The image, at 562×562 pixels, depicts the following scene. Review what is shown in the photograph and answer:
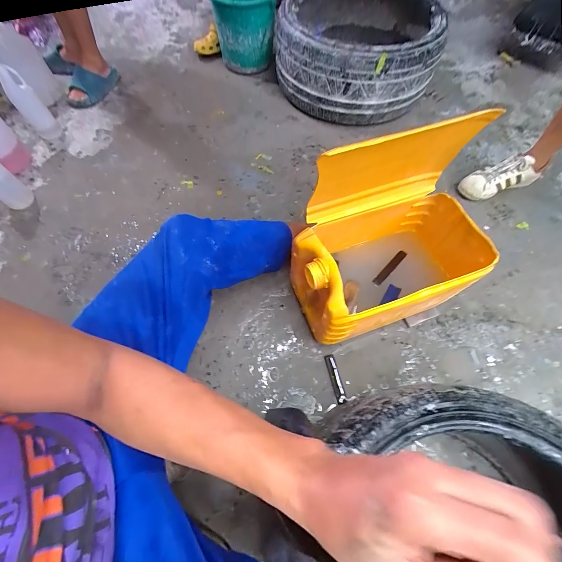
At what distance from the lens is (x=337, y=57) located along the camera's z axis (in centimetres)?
90.0

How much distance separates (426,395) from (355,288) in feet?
1.030

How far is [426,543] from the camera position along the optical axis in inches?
5.58

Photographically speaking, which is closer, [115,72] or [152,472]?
[152,472]

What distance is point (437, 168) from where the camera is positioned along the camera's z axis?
0.585 m

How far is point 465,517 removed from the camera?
0.448 ft

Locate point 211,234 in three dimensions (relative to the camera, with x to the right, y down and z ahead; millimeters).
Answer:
(-133, -89, 534)

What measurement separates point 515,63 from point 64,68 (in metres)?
2.117

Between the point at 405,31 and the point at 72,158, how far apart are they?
1.457m

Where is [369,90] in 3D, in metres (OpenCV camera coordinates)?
(0.317, -0.680, 0.993)

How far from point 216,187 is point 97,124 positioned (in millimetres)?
599

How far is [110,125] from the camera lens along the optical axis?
1091 millimetres

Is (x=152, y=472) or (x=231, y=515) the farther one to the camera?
(x=231, y=515)

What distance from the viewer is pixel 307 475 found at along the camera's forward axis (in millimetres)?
203

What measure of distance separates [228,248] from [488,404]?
1.774 feet

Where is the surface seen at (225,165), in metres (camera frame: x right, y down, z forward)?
(-0.207, -0.427, 1.030)

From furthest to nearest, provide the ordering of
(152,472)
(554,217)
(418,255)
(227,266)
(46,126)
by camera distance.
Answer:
(46,126)
(554,217)
(418,255)
(227,266)
(152,472)

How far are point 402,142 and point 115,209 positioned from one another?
0.909m

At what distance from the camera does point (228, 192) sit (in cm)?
97.5

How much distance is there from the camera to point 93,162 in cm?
102.9

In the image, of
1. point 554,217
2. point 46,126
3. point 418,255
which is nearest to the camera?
point 418,255

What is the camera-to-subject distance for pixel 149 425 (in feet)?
0.799

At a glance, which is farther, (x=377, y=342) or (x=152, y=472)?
(x=377, y=342)
